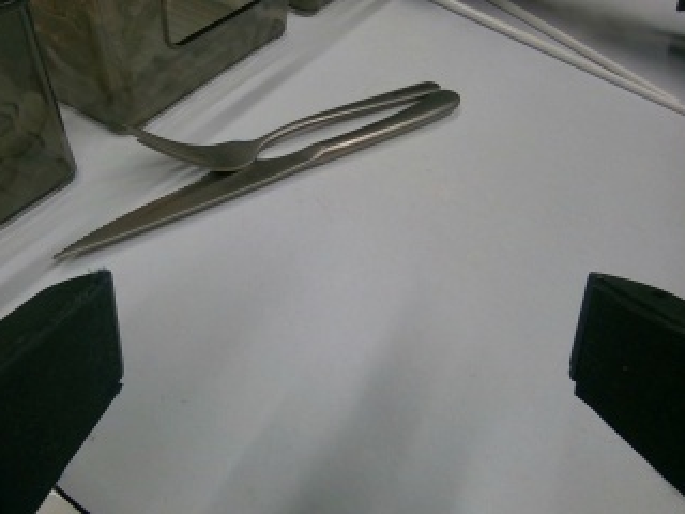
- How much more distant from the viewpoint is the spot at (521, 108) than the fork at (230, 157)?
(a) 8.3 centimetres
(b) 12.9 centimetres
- a
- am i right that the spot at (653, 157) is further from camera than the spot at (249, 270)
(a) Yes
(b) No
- a
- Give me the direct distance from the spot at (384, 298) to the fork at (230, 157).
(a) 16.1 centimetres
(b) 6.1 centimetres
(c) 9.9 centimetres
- c
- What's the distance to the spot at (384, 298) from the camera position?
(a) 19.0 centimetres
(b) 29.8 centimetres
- a
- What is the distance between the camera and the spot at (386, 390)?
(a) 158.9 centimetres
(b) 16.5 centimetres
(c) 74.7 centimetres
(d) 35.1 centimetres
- b
